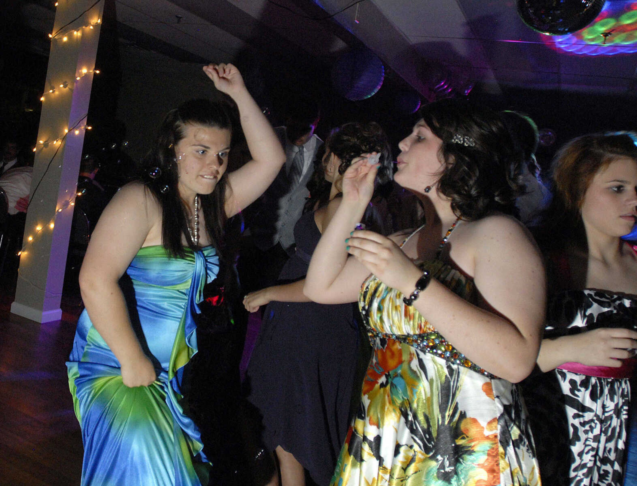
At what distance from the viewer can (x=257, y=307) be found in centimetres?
208

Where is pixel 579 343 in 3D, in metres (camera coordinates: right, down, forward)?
(0.70, 0.27, 1.32)

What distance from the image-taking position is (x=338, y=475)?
1.28m

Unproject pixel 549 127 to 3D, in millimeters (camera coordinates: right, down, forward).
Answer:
(3614, -1805, 7652)

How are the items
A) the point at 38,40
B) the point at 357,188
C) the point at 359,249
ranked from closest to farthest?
the point at 359,249 < the point at 357,188 < the point at 38,40

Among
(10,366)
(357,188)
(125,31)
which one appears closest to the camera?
(357,188)

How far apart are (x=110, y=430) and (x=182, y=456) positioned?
0.21m

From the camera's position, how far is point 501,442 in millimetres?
1048

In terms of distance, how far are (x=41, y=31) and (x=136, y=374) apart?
8.44 metres

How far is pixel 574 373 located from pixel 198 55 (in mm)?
7505

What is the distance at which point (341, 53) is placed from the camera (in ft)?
21.5

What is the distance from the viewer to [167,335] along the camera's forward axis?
5.10 ft

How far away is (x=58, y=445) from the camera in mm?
2363

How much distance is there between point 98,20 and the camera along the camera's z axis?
160 inches

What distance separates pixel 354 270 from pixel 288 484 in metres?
1.11

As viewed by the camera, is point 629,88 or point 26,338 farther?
point 629,88

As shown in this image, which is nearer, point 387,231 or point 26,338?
point 387,231

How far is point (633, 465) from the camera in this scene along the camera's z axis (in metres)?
1.89

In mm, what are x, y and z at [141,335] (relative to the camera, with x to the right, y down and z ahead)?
(-553, 289, 1527)

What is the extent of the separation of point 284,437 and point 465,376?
1.02 meters

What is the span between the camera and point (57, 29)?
4.18m

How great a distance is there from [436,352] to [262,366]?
1014mm

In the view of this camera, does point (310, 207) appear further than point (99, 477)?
Yes
